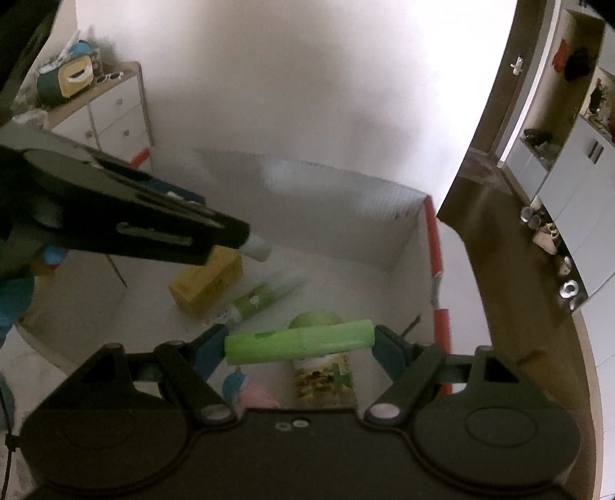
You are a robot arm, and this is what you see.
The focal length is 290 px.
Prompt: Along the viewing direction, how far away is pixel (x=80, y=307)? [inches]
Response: The distance between the lens and pixel (x=80, y=307) is 7.2 in.

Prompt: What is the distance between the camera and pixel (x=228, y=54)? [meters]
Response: Looking through the camera, pixel (x=228, y=54) is about 0.745 m away.

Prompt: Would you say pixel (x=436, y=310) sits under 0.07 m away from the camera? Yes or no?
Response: No.

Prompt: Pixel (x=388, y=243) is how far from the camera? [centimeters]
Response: Pixel (x=388, y=243) appears at a camera distance of 27.8 cm.

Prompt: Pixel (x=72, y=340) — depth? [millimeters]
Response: Looking through the camera, pixel (x=72, y=340) is about 176 mm away.

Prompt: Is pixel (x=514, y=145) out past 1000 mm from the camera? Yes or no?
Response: Yes.

